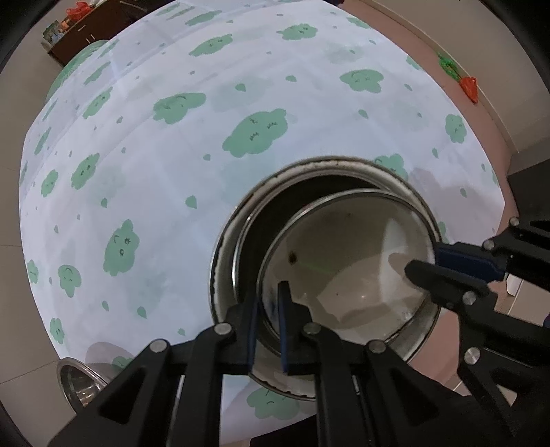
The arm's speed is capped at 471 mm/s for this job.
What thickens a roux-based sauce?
Flour cooked in fat
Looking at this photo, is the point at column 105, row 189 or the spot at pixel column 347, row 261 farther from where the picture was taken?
the point at column 105, row 189
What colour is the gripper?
Black
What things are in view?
There is a black gripper, a round dish with another round vessel in it, a small metal cup or bowl, a patterned tablecloth, and a small red and green object at the upper right.
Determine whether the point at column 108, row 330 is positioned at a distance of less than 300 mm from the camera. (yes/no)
yes
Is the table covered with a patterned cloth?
Yes, a patterned cloth covers the table.
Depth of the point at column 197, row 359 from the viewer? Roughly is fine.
61 mm
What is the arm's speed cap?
The arm's speed cap is 471 mm/s.
